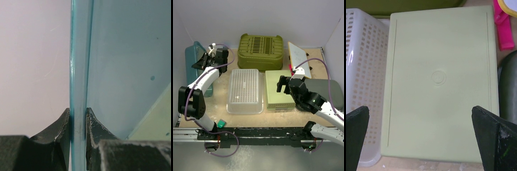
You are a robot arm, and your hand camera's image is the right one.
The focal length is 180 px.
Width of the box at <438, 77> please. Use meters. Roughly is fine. 0.19 m.
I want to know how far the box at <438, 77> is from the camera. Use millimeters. 292 mm.
